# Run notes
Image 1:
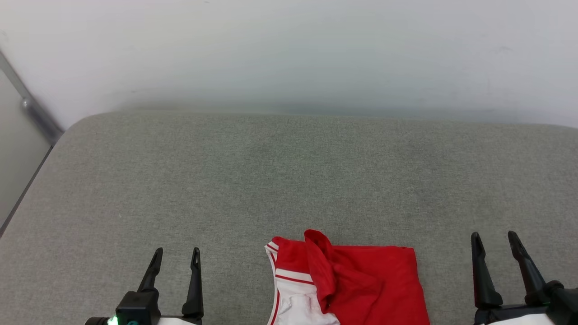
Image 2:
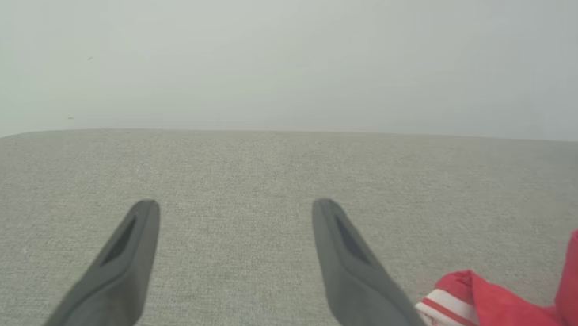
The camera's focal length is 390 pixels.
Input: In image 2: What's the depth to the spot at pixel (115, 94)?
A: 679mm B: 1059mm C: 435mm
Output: A
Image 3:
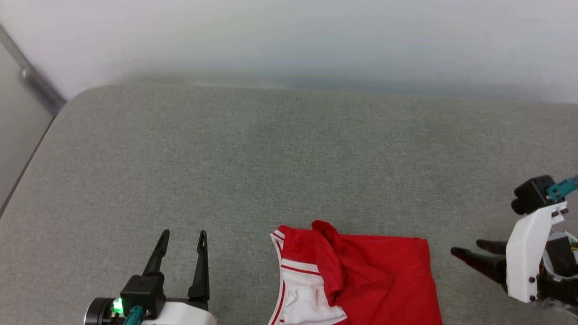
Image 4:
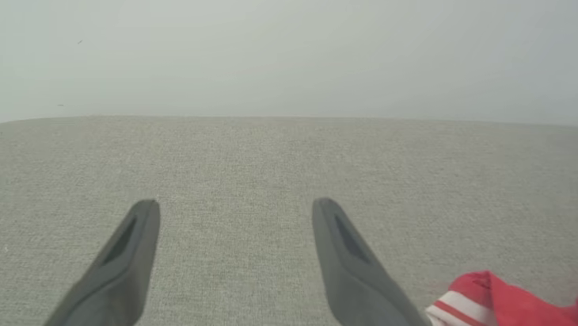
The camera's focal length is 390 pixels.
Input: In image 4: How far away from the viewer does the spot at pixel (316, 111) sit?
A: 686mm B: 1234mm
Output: A
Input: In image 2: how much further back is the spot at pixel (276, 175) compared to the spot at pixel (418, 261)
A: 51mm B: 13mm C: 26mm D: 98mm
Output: D
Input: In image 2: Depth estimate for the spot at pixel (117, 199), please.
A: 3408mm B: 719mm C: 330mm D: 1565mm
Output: C
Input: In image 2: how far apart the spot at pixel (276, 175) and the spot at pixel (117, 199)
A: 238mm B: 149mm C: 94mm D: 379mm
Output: B
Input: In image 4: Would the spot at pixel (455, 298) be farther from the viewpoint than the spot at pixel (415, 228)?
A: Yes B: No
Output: B
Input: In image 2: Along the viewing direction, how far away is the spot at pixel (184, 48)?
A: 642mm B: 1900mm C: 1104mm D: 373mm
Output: A
